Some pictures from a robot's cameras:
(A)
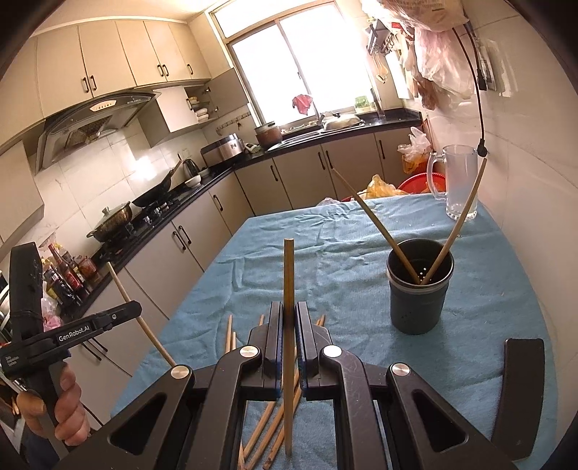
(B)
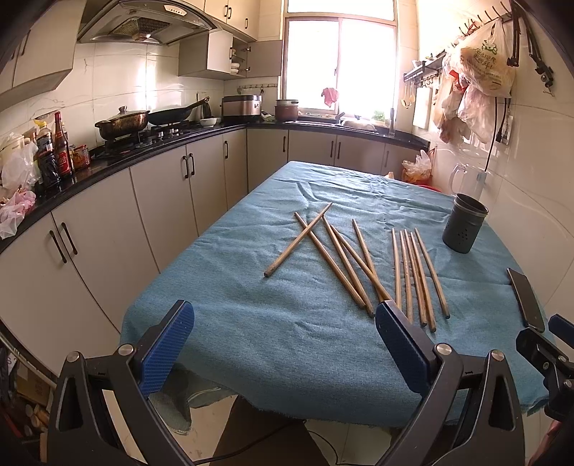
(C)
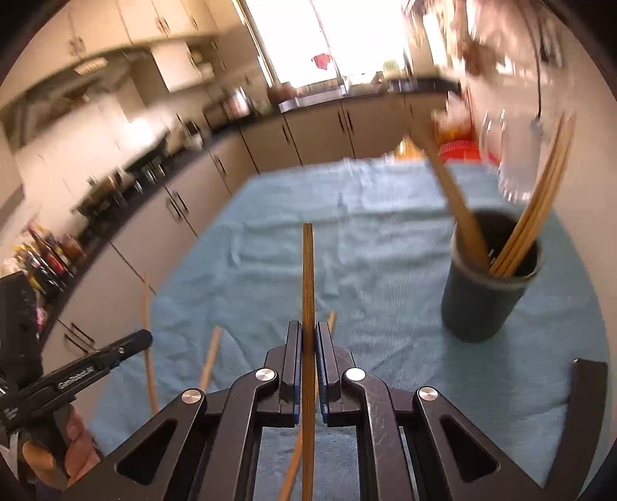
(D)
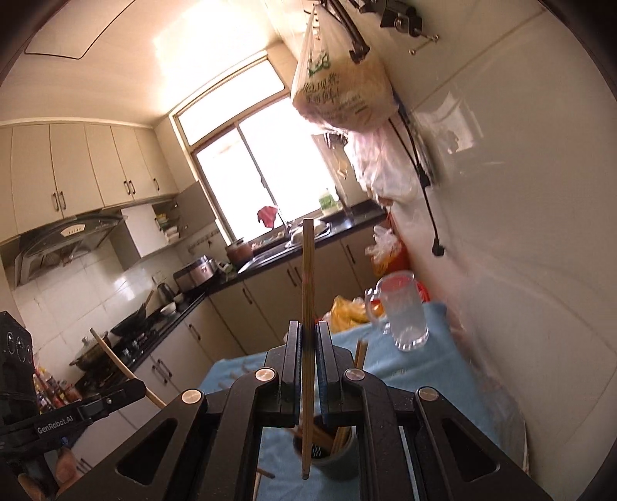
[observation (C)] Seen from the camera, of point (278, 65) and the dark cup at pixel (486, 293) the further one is point (278, 65).
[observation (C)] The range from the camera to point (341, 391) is 7.2 centimeters.
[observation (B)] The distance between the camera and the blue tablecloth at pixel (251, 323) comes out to 21.4 centimeters.
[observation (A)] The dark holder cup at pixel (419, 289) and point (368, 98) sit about 190.3 centimeters from each other.
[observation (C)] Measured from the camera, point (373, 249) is 29.7 centimeters away.
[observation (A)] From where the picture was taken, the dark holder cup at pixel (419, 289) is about 19.1 centimeters away.
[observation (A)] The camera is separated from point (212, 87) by 168.4 centimeters.
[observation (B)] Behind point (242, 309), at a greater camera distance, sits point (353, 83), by 144.7 centimeters.
